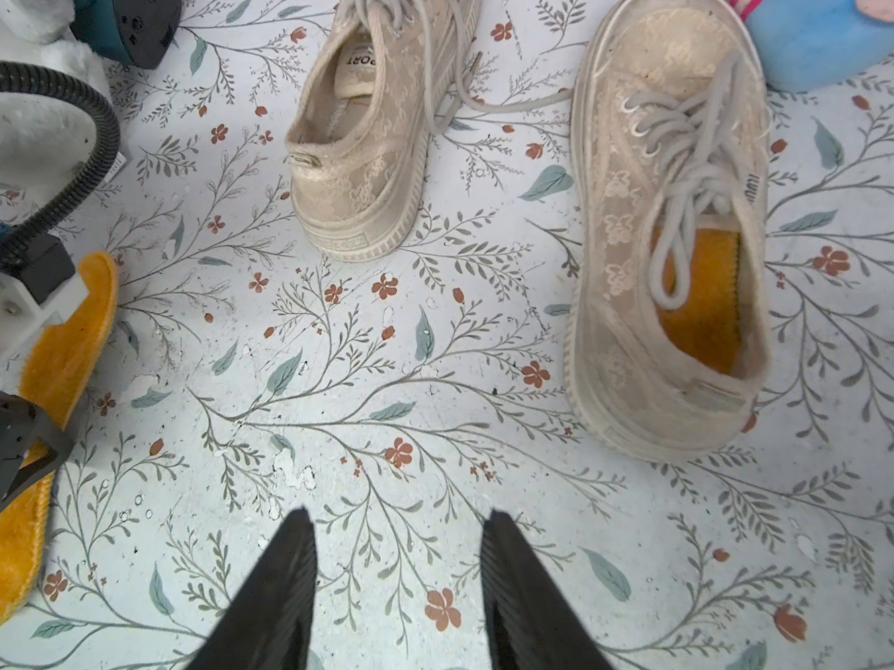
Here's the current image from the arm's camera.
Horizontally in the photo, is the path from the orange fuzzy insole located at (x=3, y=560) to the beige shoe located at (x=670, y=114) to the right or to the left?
Right
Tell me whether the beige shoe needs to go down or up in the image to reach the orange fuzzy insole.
Down
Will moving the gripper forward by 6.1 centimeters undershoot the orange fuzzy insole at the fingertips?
Yes
